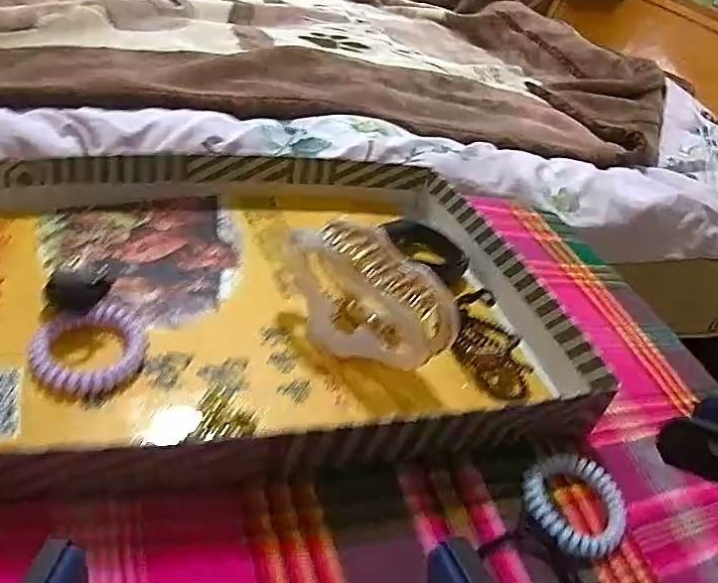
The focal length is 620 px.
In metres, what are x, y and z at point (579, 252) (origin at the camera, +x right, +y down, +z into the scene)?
(0.182, -0.036, 0.488)

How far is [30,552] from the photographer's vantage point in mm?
177

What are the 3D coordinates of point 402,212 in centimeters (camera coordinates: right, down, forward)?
(3.2, -5.7, 44.9)

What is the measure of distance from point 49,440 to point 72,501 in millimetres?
30

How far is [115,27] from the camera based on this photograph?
92.2 cm

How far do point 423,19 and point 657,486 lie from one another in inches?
67.05

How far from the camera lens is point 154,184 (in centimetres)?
37.7

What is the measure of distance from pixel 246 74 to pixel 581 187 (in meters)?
0.49

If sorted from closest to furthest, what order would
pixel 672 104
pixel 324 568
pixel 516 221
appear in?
pixel 324 568 → pixel 516 221 → pixel 672 104

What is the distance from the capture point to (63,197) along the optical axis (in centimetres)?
35.5

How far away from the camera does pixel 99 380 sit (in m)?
0.24

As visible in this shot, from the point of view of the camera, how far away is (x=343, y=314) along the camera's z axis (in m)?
0.31

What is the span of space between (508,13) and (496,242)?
62.30 inches

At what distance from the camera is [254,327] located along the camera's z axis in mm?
298

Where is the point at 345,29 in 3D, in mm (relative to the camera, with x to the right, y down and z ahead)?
(-12, -581, 1287)

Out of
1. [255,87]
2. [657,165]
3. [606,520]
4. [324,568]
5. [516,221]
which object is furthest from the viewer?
[657,165]

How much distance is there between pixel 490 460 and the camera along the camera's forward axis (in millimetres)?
271

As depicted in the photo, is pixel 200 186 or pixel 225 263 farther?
pixel 200 186

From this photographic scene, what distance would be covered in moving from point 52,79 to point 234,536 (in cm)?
65.3

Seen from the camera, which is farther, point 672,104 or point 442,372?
point 672,104

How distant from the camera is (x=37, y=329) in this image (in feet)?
0.82

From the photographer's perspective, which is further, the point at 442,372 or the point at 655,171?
the point at 655,171

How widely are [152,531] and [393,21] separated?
1.56 m
